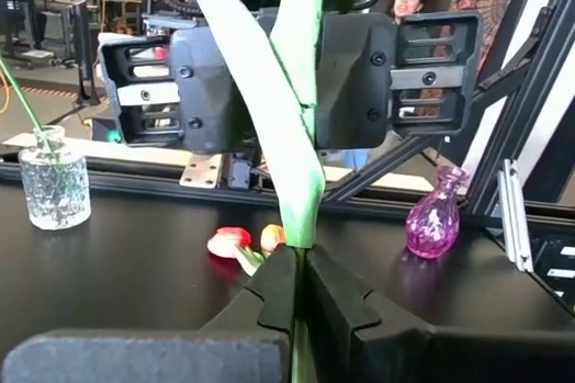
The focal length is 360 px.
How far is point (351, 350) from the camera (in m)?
0.06
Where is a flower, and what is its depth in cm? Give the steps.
Location: (229, 237)
Endpoints: (207, 243), (249, 243)
Span in the image = 249 − 207 = 42 px
Actual span ≈ 4.7 cm
Depth = focal length × actual span / span in the image = 360 × 4.7 / 42 = 40.3 cm
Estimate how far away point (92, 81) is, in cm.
386.9
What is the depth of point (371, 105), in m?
0.16
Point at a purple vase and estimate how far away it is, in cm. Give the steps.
Location: (432, 218)
Endpoints: (426, 258), (443, 165)
Span in the image = √((443 − 426)² + (258 − 165)²) = 95 px
Actual span ≈ 11.6 cm
Depth = focal length × actual span / span in the image = 360 × 11.6 / 95 = 44.0 cm
